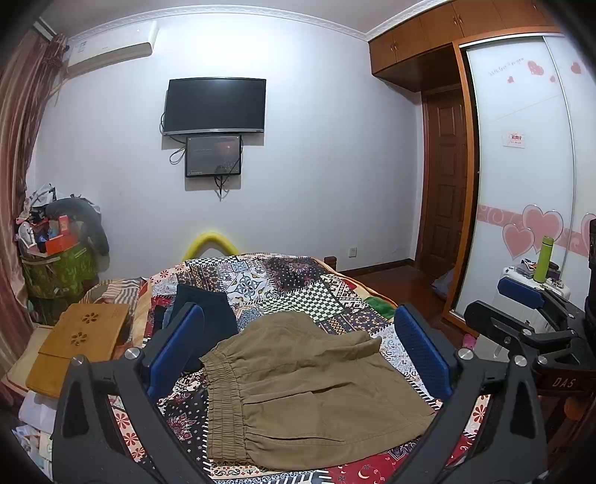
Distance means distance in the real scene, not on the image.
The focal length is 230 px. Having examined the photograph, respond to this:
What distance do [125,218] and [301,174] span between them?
1.440 m

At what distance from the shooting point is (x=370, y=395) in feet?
1.106

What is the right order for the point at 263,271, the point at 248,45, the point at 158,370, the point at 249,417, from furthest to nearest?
1. the point at 248,45
2. the point at 263,271
3. the point at 249,417
4. the point at 158,370

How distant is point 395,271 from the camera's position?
7.657ft

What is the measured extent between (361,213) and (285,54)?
5.317 feet

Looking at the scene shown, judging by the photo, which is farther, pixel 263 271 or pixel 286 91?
pixel 286 91

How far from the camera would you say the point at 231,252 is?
5.605ft

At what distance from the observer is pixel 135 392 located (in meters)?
0.047

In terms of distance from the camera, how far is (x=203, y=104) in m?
1.302

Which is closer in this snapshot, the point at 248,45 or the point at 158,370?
the point at 158,370

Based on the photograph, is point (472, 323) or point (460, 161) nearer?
point (472, 323)

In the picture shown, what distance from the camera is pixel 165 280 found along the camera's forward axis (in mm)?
796

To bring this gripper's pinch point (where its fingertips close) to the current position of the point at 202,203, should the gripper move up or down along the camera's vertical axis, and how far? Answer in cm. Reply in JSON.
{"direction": "up", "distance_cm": 30.4}

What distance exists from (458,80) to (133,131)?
9.360 ft

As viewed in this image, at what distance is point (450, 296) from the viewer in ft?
4.330

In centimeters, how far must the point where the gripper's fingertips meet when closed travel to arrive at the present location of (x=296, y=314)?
56.5

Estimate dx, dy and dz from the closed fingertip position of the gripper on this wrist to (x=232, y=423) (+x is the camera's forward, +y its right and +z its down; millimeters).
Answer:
(99, -93, 220)

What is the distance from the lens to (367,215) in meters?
2.138

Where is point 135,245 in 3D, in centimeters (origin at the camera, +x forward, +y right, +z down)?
(141.8, -124.8, 4.4)

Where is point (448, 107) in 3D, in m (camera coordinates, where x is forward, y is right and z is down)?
(1.677, 1.524, -1.355)

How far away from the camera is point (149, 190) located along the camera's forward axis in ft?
4.523

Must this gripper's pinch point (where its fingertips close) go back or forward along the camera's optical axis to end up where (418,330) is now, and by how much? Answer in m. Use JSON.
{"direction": "back", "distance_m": 0.043}

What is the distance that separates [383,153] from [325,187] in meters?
0.741

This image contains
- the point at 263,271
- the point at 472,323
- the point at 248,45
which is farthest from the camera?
the point at 248,45

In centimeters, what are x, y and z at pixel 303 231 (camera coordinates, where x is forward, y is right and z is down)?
(192.2, 3.4, -7.1)

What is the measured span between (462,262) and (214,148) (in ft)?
6.075

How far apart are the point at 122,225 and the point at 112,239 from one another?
6.08 inches
